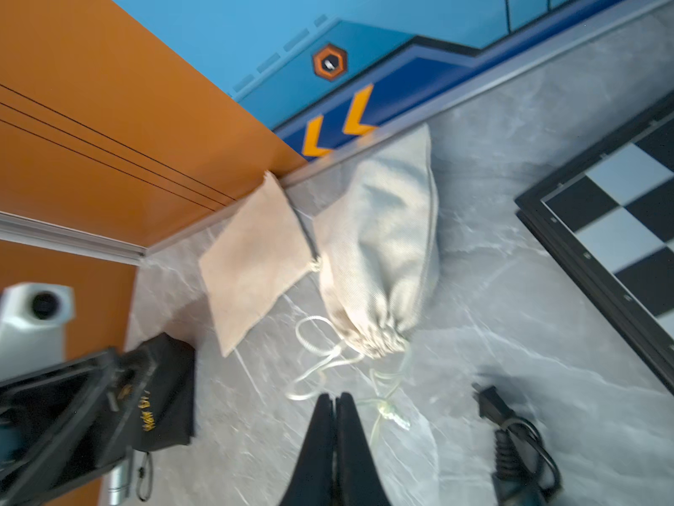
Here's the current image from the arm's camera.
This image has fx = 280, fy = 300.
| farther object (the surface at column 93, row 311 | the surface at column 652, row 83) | The surface at column 93, row 311 |
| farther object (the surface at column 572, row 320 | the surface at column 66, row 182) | The surface at column 66, row 182 |
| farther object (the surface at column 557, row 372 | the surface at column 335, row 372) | The surface at column 335, row 372 |
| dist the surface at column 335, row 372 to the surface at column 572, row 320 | 254 millimetres |
